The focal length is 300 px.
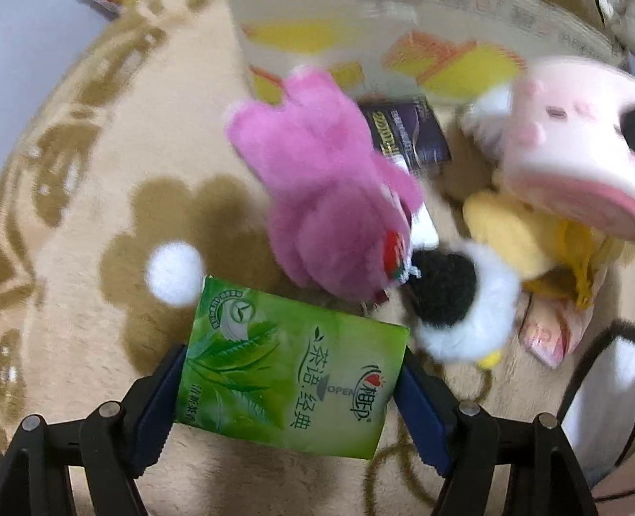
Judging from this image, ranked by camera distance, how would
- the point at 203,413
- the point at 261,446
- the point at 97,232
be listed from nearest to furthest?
1. the point at 203,413
2. the point at 261,446
3. the point at 97,232

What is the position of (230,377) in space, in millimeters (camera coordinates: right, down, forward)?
(-27, 37, 86)

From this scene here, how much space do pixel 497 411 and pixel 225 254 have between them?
0.593ft

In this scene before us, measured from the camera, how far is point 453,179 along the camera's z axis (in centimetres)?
16.8

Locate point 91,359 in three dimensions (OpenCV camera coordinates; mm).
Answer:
(-130, 59, 132)

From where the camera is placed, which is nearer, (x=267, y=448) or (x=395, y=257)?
(x=395, y=257)

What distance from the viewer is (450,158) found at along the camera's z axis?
153 millimetres

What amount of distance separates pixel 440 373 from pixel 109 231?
20.9cm

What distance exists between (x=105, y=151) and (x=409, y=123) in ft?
0.669

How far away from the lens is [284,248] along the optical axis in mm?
132

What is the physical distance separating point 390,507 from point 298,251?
15.2 centimetres

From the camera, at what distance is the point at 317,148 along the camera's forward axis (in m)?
0.113

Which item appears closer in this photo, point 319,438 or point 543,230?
point 319,438

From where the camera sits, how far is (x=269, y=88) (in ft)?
0.501

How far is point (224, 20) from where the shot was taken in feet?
0.632

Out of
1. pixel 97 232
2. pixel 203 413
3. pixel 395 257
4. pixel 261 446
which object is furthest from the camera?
pixel 97 232

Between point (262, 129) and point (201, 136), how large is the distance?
7.0cm

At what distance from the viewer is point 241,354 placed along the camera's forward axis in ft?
0.289

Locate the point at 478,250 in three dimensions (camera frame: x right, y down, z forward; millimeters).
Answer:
(78, -4, 130)

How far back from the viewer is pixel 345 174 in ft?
0.381

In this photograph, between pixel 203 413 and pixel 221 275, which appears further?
pixel 221 275

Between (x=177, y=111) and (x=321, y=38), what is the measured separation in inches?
4.48

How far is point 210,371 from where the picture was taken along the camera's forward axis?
3.37 inches
